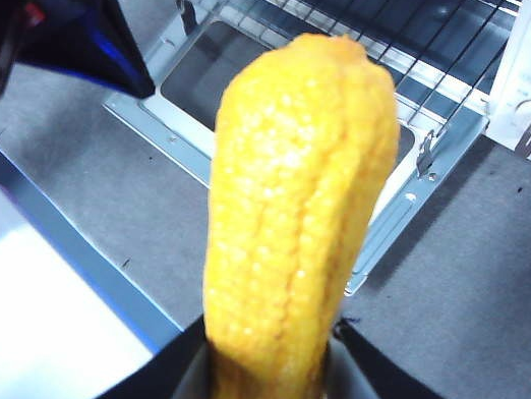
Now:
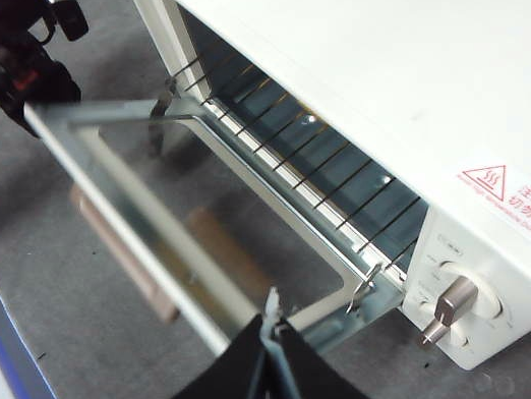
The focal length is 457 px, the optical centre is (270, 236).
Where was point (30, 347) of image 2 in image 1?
[110, 257]
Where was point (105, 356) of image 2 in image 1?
[188, 250]
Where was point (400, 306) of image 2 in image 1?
[486, 130]
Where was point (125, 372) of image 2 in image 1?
hidden
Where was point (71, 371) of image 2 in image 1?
[158, 269]
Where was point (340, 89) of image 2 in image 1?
out of view
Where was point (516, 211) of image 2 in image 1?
out of view
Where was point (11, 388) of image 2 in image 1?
[103, 298]
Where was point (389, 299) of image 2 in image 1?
[474, 125]
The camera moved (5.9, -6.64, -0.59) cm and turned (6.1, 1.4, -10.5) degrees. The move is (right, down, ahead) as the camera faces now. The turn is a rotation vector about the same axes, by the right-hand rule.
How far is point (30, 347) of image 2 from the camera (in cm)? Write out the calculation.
Same point in image 1: (110, 257)
Lens distortion: small
Corrected for the turn = (110, 257) rotated by (-6.1, -1.4, 10.5) degrees = (91, 275)
Disparity in y = 275 - 347 = -72 px
Pixels from centre = 275 - 236 = 39 px
Depth = (focal length * move down - pixels from centre * move ahead) / disparity = (457 * (-6.64) - 39 * (-0.59)) / (-72) = (-3034.48 - (-23.01)) / (-72) = -3011.47 / (-72) = 41.8 cm
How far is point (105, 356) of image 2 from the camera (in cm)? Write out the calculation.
Same point in image 1: (188, 250)
Lens distortion: small
Corrected for the turn = (188, 250) rotated by (-6.1, -1.4, 10.5) degrees = (170, 282)
Disparity in y = 282 - 356 = -74 px
Pixels from centre = 282 - 236 = 46 px
Depth = (focal length * move down - pixels from centre * move ahead) / disparity = (457 * (-6.64) - 46 * (-0.59)) / (-74) = (-3034.48 - (-27.14)) / (-74) = -3007.34 / (-74) = 40.6 cm
